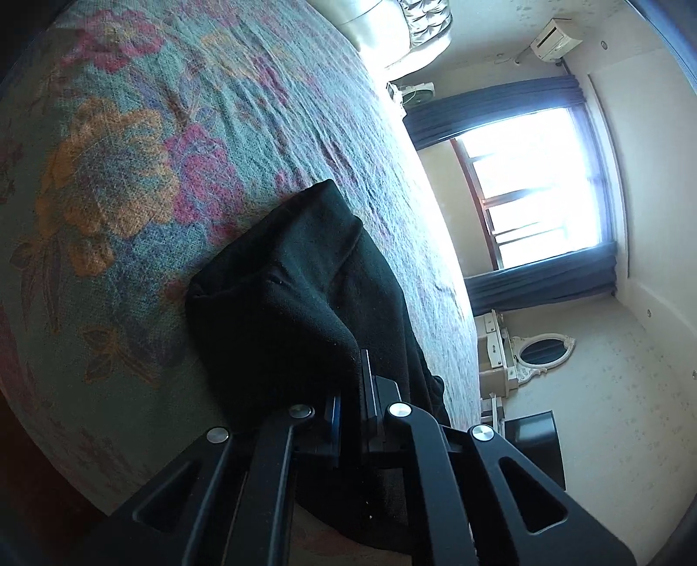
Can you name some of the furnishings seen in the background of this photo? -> Window, blue curtains, oval mirror, dark screen
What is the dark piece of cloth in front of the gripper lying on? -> A bed with a floral cover
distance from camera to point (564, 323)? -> 9.2 ft
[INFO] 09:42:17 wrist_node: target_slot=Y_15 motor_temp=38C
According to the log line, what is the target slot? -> Y_15
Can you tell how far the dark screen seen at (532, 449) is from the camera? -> 5.1 ft
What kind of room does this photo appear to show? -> It appears to be a bedroom, lit by daylight from a window.
